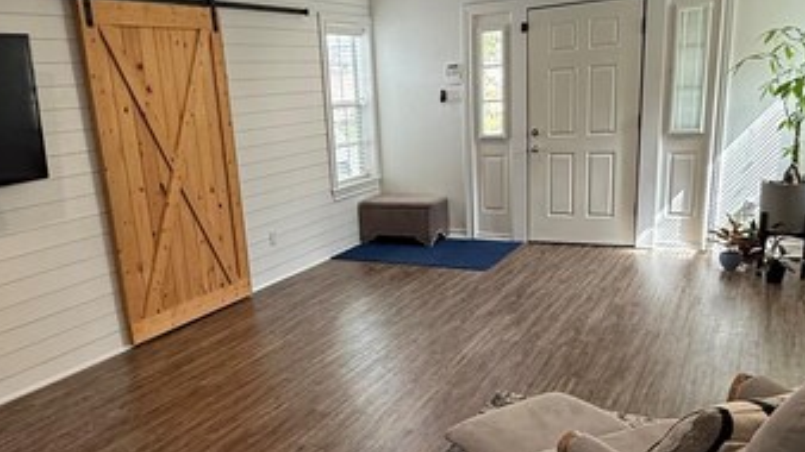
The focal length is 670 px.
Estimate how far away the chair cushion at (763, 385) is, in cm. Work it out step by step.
Edge pixels: (727, 392), (791, 389)
Real size: about 18.7 cm
Size in the image = sqrt((791 - 727)^2 + (392 - 389)^2) = 64 px
Depth = focal length * real size / size in the image = 670 * 18.7 / 64 = 195.8 cm
